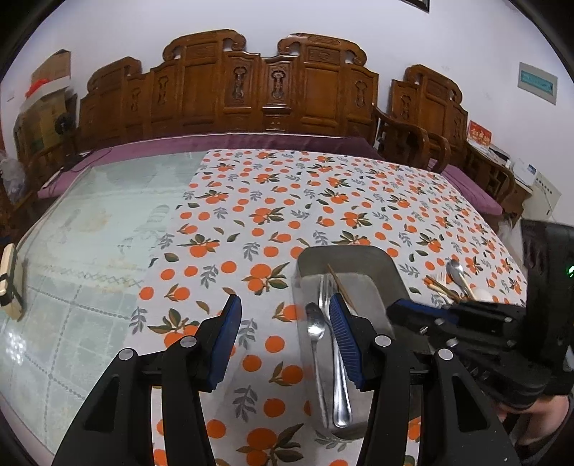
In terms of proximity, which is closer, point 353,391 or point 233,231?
point 353,391

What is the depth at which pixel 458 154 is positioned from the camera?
1162 millimetres

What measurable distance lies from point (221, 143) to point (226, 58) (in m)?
0.571

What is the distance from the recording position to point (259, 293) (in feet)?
0.877

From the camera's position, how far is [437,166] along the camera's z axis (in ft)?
2.442

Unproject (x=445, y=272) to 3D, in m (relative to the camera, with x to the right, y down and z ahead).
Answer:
(0.279, 0.051, 0.313)

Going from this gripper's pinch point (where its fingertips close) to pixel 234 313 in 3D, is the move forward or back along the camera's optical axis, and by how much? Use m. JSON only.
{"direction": "back", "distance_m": 0.021}

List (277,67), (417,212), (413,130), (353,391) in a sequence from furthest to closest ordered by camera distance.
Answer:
(277,67) > (413,130) > (417,212) > (353,391)

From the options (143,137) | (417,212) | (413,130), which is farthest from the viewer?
(143,137)

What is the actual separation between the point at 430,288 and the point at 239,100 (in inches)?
49.36

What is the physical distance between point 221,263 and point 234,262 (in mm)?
19

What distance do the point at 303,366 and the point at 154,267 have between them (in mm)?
240

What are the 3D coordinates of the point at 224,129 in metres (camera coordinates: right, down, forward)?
(-0.354, -0.658, 1.107)

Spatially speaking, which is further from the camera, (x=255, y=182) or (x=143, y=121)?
(x=143, y=121)

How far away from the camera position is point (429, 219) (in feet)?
1.403

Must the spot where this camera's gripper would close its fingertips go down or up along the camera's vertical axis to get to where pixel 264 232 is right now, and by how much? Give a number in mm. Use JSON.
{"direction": "up", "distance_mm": 53}

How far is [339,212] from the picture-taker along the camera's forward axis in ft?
1.334

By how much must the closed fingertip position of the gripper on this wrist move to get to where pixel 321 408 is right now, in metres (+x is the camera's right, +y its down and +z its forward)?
(0.034, 0.126, 0.040)

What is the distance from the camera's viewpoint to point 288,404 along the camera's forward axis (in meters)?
0.175

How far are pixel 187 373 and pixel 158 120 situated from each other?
4.826 ft

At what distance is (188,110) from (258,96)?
421mm

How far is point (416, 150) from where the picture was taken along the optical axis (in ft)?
2.370

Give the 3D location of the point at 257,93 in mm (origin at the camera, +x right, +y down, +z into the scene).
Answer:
(-162, -847, 1020)

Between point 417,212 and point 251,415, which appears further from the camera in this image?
point 417,212

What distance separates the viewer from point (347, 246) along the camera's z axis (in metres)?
0.264

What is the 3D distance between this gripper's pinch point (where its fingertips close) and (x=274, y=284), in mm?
151

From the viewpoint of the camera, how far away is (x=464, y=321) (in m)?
0.131
